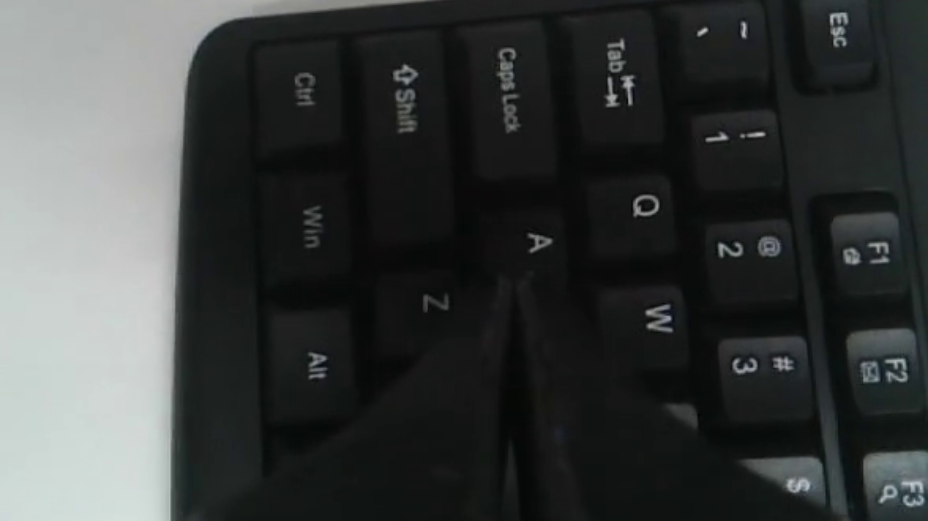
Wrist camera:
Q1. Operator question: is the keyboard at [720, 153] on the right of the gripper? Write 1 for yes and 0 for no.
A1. 1

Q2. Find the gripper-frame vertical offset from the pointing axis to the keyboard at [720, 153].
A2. up by 27 mm

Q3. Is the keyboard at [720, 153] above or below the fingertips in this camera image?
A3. above

